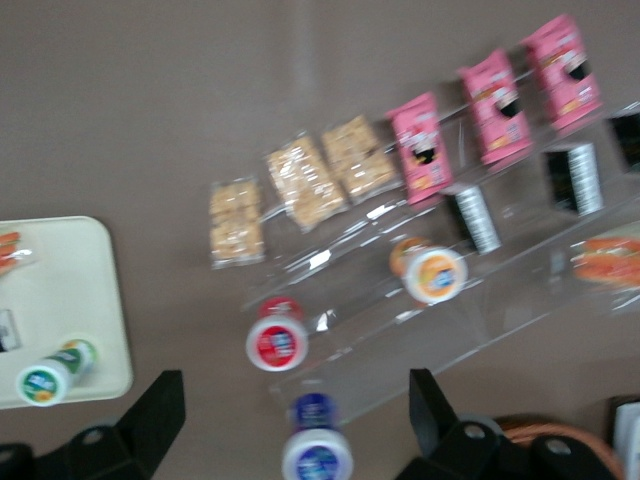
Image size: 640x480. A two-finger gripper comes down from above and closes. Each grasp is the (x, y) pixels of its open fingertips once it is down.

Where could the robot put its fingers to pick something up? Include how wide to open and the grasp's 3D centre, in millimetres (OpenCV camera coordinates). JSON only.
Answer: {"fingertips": [[241, 329], [315, 338]], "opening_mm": 80, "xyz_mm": [-49, 100, 411]}

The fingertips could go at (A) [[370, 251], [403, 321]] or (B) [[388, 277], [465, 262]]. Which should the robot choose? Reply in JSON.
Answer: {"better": "B", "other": "misses"}

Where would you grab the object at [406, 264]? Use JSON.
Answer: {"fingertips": [[403, 298], [450, 239]]}

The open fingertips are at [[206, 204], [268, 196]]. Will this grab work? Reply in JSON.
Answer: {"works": true}

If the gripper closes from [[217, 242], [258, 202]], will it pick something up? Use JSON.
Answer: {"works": false, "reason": "too_narrow"}

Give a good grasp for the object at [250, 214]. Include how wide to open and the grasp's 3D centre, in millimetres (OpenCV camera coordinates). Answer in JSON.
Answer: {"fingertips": [[207, 223], [269, 219]], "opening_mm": 81, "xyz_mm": [-113, -25, 507]}

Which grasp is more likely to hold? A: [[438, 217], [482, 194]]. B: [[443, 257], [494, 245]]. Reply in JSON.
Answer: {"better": "A", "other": "blocked"}

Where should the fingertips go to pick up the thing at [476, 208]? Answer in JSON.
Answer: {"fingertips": [[437, 219], [490, 208]]}

